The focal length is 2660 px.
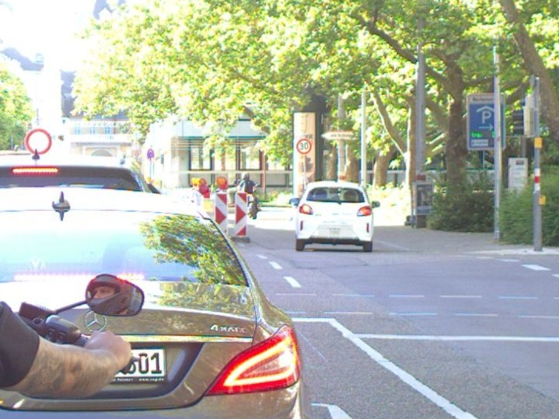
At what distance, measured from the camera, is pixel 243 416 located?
9.70 meters

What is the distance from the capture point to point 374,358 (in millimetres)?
21679

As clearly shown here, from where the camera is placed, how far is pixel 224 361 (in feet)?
32.2

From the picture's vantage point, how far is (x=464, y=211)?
71704 mm

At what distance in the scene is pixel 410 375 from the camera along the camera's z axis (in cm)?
2010

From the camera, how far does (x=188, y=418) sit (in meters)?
9.68

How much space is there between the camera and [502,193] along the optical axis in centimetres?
7199

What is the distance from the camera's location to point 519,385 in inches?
762

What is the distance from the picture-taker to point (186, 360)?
9.67 meters
